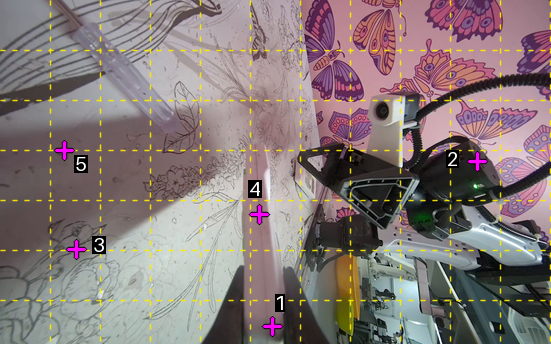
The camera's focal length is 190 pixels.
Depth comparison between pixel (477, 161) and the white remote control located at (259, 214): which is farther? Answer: pixel (477, 161)
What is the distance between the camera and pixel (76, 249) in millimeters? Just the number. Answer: 110
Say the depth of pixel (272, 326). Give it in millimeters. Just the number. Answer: 63
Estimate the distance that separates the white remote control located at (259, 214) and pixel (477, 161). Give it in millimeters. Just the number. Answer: 275
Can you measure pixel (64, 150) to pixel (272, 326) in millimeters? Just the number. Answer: 136
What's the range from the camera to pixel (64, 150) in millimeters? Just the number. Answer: 109
